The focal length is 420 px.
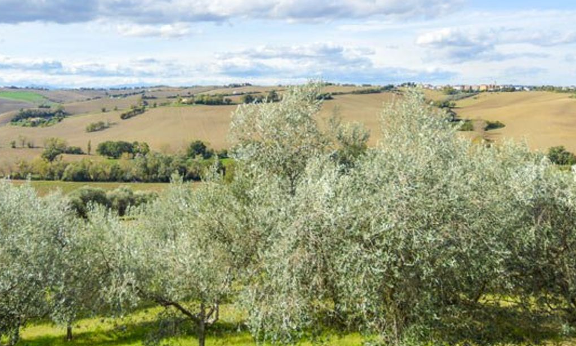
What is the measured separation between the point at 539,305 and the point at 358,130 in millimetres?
17440

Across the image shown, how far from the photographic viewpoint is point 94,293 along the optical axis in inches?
967

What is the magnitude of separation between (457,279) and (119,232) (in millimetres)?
25459

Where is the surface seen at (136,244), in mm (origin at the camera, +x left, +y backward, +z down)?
(10008, -26310, 4693)

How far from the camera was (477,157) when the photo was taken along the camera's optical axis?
3371cm

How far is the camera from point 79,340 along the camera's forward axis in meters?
34.4

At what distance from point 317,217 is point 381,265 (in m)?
3.36

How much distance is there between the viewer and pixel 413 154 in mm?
26889

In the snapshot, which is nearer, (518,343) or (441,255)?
(441,255)

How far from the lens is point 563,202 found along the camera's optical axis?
2407 cm

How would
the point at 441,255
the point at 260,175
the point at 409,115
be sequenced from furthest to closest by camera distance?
the point at 409,115 → the point at 260,175 → the point at 441,255

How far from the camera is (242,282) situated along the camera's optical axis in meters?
24.9

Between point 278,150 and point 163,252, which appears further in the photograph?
point 278,150

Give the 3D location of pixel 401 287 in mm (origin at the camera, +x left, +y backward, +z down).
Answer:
(-4735, -20057, 4989)

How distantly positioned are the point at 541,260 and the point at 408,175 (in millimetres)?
7560

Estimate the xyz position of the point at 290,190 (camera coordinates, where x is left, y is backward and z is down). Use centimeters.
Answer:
(13, -2810, 109)

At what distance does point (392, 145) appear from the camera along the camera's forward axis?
110 ft

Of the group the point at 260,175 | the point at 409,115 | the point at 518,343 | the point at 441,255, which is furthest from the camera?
the point at 409,115

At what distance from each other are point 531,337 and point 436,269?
8967 millimetres

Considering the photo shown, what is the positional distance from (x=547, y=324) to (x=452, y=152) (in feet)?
35.6

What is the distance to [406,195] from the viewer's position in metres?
20.3

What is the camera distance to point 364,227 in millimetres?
20091

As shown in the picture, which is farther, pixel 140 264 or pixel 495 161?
pixel 495 161
